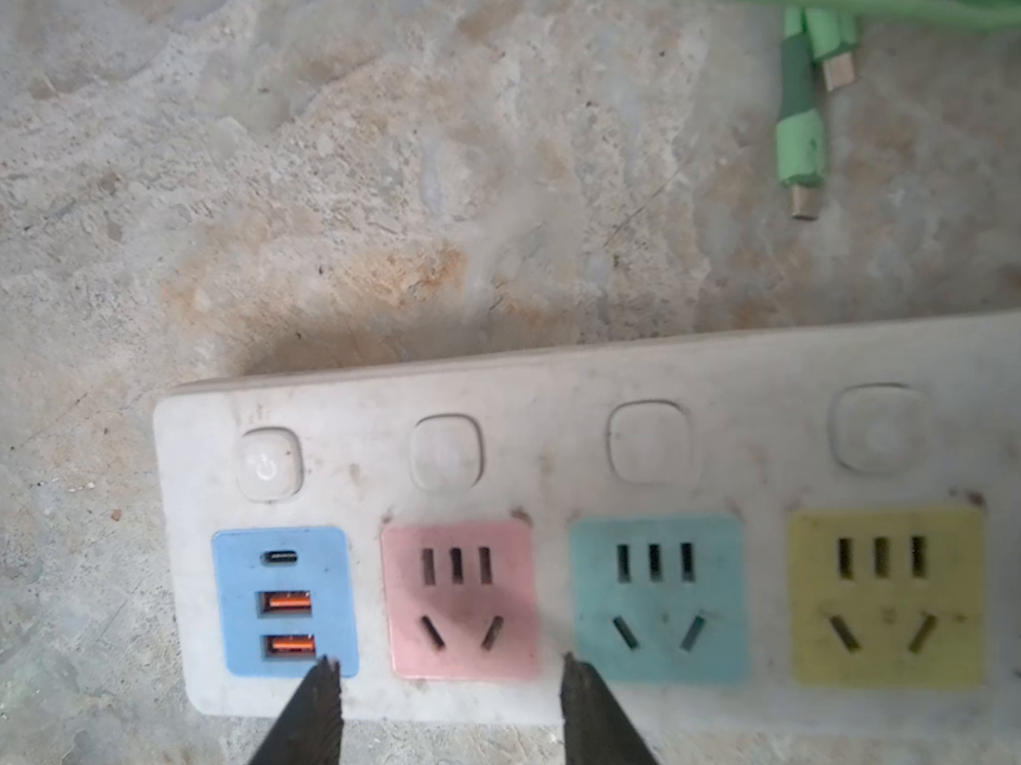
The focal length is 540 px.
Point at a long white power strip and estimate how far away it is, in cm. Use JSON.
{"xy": [754, 516], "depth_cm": 10.9}
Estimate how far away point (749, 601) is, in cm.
11.0
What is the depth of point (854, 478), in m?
0.105
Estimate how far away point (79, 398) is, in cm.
17.0
